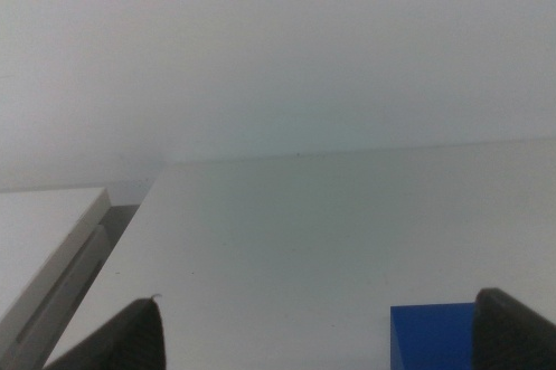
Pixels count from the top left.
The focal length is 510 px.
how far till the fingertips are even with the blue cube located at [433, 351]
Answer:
126 millimetres.
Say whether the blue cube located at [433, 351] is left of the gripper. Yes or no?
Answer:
No.
